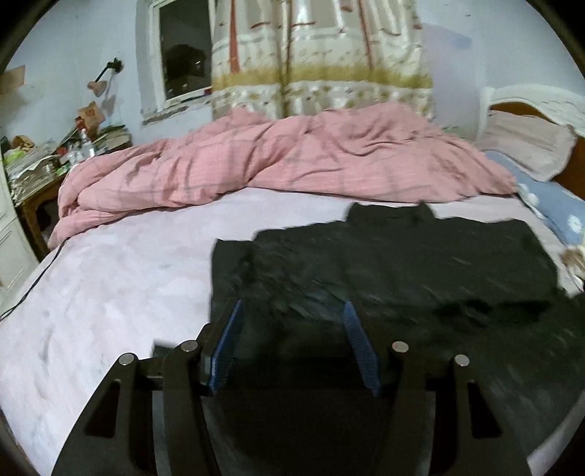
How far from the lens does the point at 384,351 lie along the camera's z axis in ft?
0.231

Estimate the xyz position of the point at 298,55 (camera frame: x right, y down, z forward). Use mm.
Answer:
(38, -925, 810)

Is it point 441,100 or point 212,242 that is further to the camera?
point 441,100

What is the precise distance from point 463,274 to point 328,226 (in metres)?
0.202

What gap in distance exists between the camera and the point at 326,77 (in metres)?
0.855

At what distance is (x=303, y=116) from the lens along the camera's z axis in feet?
2.017

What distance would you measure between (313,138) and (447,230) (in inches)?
16.32

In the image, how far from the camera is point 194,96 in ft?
3.487

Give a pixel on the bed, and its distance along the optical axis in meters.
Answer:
(110, 286), 0.297 meters

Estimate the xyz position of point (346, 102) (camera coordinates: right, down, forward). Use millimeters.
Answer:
(269, -685, 906)

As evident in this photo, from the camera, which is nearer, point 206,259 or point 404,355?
point 404,355

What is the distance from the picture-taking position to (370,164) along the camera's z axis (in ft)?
1.610

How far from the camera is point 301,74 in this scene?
87.1cm

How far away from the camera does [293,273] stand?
25.5 centimetres

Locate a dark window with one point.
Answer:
(183, 55)

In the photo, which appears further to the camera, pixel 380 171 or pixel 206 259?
pixel 380 171

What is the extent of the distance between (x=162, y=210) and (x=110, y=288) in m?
0.296

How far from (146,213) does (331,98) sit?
37.43 inches

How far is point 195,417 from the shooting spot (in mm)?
43

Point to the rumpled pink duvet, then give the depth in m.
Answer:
[293, 161], 0.522 m
